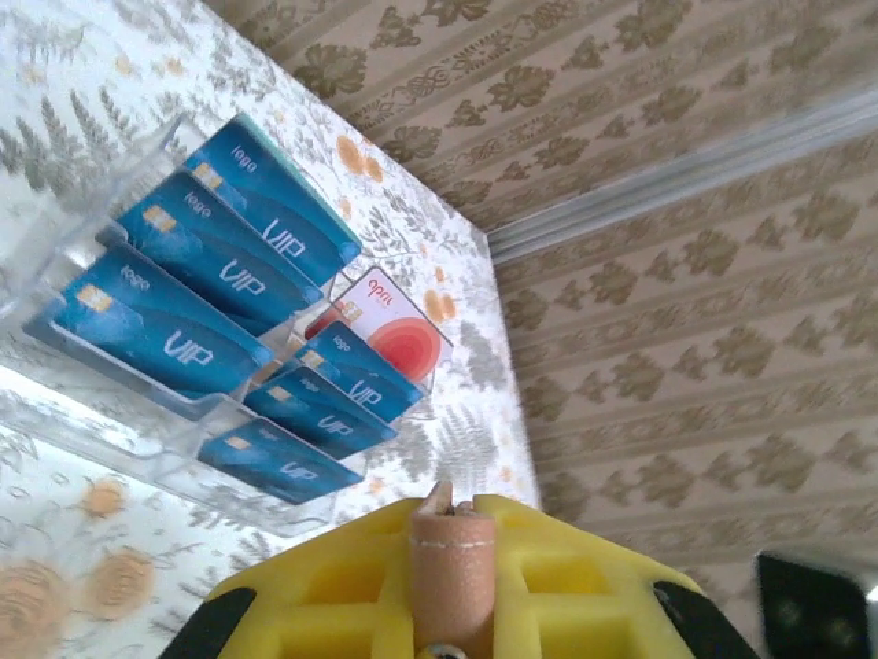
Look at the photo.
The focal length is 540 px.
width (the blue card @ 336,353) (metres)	0.029
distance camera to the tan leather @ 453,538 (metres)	0.061
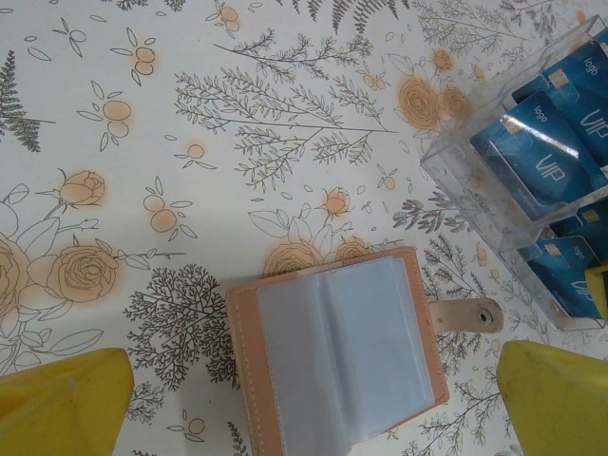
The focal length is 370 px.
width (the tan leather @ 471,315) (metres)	0.021
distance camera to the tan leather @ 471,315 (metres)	0.228
